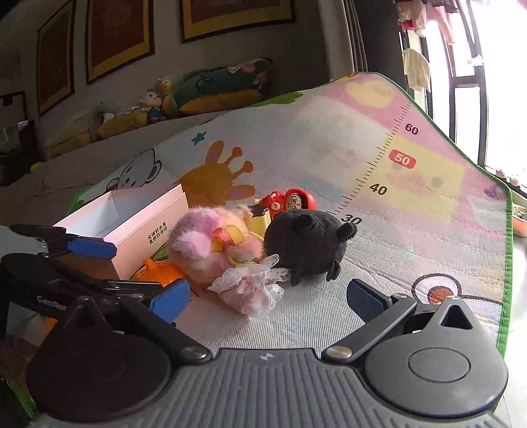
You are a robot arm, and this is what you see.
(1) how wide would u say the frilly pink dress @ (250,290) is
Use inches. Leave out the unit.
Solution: 2.5
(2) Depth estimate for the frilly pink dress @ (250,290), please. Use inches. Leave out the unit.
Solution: 7.8
